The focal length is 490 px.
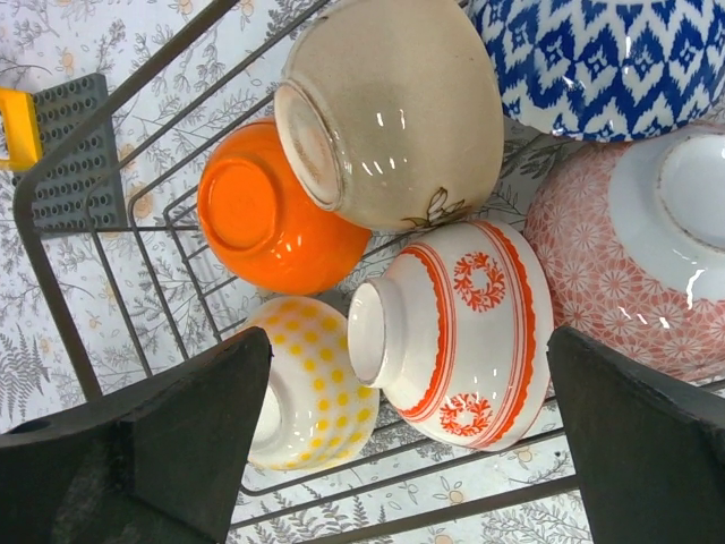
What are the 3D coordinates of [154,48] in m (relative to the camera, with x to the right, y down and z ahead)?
(-0.163, -0.177, 0.405)

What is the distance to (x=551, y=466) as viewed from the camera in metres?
0.292

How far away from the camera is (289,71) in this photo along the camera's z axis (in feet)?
0.682

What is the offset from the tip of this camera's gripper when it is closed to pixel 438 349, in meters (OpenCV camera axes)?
(0.017, 0.011, 0.047)

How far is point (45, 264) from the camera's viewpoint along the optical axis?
311 millimetres

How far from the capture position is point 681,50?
0.158 metres

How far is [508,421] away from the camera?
0.195m

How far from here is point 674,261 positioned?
0.520 feet

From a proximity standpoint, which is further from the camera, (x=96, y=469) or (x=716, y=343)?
(x=716, y=343)

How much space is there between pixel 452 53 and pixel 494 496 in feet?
0.877

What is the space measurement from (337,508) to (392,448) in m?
0.073

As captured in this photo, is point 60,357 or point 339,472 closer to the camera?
point 339,472

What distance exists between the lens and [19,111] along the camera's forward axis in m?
0.460

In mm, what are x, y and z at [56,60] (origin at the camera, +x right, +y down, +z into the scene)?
(-268, -186, 458)

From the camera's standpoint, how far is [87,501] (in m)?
0.071

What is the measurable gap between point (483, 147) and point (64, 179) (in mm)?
405

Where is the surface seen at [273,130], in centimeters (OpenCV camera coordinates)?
(-4.9, -7.9, 28.1)

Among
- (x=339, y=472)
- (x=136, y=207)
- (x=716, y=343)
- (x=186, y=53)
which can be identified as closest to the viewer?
(x=716, y=343)

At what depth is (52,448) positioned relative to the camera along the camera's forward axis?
0.216 ft

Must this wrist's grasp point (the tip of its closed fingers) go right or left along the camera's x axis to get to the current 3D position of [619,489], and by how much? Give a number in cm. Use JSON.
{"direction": "right", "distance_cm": 3.9}

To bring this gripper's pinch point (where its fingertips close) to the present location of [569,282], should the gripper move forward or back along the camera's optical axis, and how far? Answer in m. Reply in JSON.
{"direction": "forward", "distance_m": 0.037}

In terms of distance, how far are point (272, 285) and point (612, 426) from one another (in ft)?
0.778

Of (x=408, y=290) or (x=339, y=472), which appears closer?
(x=408, y=290)

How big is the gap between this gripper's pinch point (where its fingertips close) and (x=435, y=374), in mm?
55

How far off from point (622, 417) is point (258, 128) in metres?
0.249

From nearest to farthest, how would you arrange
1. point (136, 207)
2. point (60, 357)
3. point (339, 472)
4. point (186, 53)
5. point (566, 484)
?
point (566, 484) < point (339, 472) < point (186, 53) < point (136, 207) < point (60, 357)

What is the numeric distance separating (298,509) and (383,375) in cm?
23.4
